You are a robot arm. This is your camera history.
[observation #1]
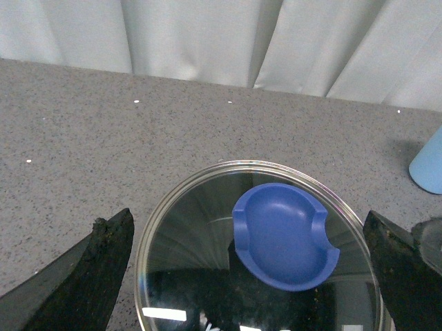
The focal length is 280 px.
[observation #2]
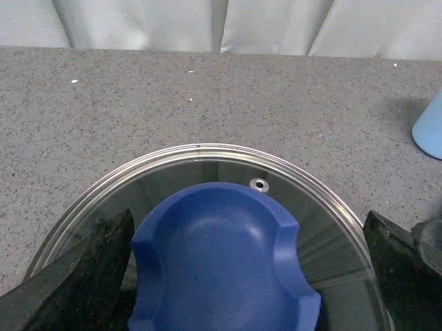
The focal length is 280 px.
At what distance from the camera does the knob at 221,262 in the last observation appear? 8.6 cm
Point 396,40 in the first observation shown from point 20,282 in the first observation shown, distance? 50.8 cm
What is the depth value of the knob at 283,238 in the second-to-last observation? 14.8 cm
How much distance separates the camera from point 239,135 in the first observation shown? 37.9 cm
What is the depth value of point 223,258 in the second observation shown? 8.7 cm
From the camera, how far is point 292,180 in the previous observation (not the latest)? 22.6 cm
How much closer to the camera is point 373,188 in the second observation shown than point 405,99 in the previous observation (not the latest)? 19.7 cm
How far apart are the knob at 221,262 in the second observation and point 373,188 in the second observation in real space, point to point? 23.3 cm
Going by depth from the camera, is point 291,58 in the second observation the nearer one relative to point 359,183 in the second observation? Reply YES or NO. NO
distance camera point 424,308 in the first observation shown 7.5 cm
